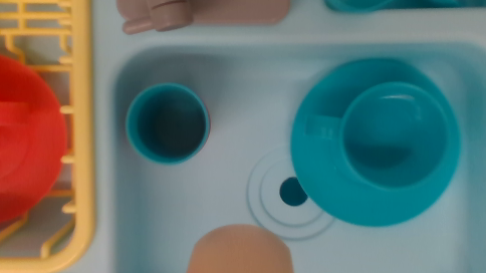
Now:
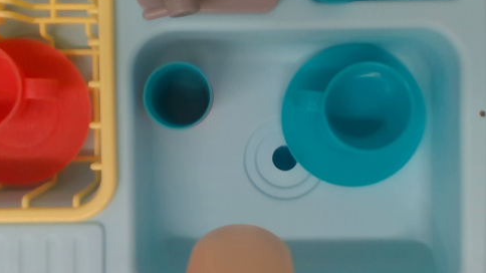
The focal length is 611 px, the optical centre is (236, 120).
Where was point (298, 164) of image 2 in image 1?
[310, 198]
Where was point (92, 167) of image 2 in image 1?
[65, 209]
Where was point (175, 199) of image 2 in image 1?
[166, 240]
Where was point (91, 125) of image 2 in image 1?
[64, 160]
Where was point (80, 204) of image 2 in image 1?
[50, 254]
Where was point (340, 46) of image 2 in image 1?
[360, 62]
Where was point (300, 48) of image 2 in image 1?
[313, 64]
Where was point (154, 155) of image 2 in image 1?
[141, 189]
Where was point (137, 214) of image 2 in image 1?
[118, 264]
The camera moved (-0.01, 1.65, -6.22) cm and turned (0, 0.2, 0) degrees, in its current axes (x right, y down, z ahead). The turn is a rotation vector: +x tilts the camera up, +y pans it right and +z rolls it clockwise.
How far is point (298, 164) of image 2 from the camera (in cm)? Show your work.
Same point in image 1: (310, 198)
Lens distortion: small
With the camera's turn undone = (310, 198) rotated by (0, -0.2, 0) degrees = (308, 198)
Parallax in y = 198 − 164 = 34 px
Pixels from centre = 198 − 120 = 78 px
Depth = (focal length × move down − pixels from centre × move ahead) / parallax = (611 × 1.65 − 78 × (-6.22)) / 34 = (1008.15 − (-485.16)) / 34 = 1493.31 / 34 = 43.9 cm
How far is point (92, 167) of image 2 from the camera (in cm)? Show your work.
Same point in image 1: (65, 209)
Lens distortion: small
With the camera's turn undone = (65, 209) rotated by (0, -0.2, 0) degrees = (63, 209)
Parallax in y = 209 − 167 = 42 px
Pixels from centre = 209 − 120 = 89 px
Depth = (focal length × move down − pixels from centre × move ahead) / parallax = (611 × 1.65 − 89 × (-6.22)) / 42 = (1008.15 − (-553.58)) / 42 = 1561.73 / 42 = 37.2 cm
